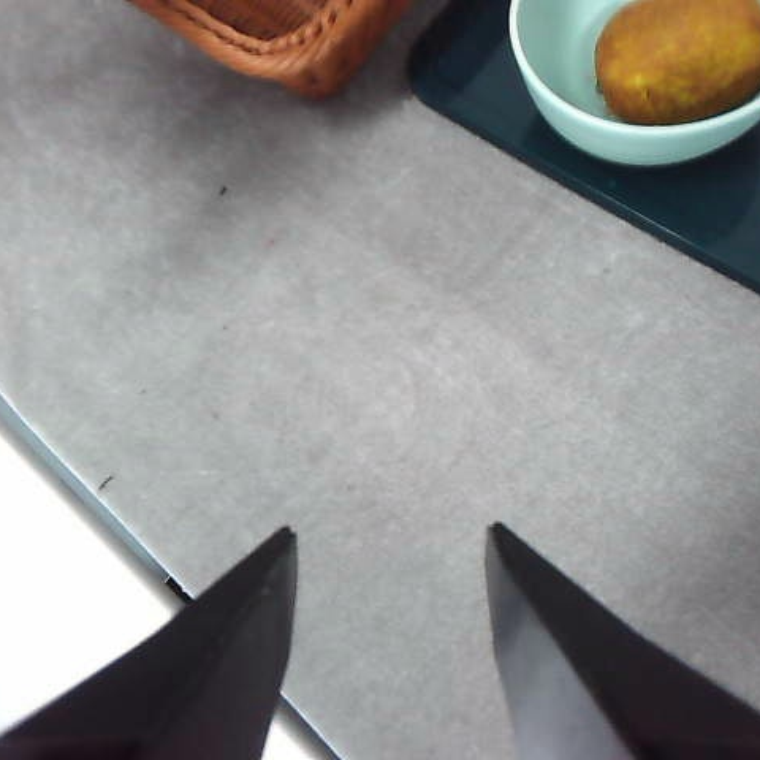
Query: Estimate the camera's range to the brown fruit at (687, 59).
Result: About 28.3 centimeters from the camera.
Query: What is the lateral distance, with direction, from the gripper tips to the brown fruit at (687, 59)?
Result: 11.8 centimeters right, approximately.
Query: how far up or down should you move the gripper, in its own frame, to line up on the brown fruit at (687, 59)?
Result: 8.7 centimeters up relative to the gripper axis.
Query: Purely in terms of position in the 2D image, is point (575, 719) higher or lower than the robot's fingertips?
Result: Point (575, 719) is lower in the 2D image.
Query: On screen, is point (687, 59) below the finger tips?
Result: No.
